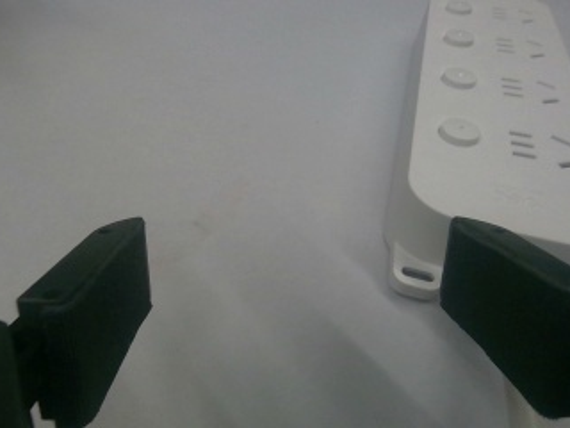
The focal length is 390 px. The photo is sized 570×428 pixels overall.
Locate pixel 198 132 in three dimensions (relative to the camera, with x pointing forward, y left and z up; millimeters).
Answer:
(191, 44, 41)

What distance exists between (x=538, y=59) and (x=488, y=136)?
7.3 cm

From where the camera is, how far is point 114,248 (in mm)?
76

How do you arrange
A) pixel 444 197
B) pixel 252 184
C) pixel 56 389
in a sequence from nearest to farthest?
pixel 56 389 → pixel 444 197 → pixel 252 184

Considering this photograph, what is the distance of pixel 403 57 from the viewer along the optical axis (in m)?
0.250

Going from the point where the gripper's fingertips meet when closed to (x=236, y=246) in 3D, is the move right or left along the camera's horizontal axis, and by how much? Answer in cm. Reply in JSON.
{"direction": "left", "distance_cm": 1.8}

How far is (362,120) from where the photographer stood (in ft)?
0.666

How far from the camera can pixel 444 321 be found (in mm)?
130

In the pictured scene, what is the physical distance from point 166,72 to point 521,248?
212 mm

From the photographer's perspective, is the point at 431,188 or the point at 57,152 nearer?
the point at 431,188

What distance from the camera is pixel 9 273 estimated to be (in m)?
0.132

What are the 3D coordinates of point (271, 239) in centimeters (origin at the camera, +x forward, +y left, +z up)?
(14.9, 0.5, -1.0)

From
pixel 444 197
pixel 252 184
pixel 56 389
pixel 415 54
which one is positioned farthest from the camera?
pixel 415 54

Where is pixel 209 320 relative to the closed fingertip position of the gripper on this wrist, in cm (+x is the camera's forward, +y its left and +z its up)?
(1.3, 2.5, -2.6)

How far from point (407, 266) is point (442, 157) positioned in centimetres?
3.9

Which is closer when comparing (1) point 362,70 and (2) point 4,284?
(2) point 4,284

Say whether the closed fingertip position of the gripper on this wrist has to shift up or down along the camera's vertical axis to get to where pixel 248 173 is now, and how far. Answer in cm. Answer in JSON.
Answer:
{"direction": "up", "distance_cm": 2.7}

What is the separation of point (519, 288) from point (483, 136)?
0.085m

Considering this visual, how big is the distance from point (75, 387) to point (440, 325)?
10.9cm

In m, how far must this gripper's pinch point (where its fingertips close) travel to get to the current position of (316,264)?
0.033

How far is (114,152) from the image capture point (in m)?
0.179

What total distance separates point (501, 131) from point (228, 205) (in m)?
0.106

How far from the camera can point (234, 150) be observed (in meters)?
0.183

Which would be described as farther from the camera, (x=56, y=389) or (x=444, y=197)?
(x=444, y=197)

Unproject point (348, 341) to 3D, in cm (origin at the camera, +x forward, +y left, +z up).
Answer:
(12.4, -2.0, -4.0)

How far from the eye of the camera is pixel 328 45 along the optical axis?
0.259 m

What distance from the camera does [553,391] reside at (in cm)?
7.1
